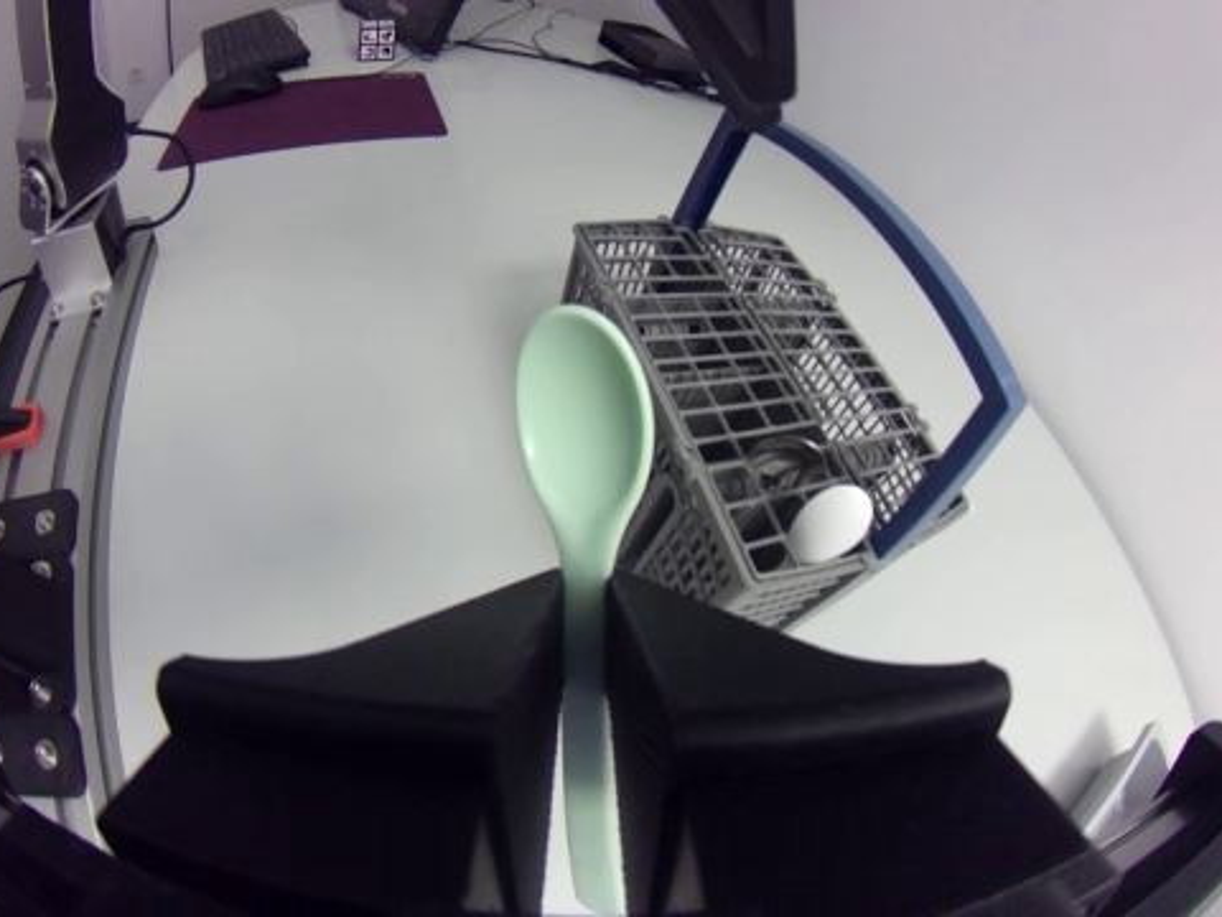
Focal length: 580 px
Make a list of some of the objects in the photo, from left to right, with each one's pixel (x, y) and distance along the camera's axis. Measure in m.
- black computer mouse: [240, 87], 0.567 m
- black keyboard: [263, 39], 0.701 m
- maroon mat: [388, 105], 0.627 m
- gray cutlery basket: [767, 398], 0.264 m

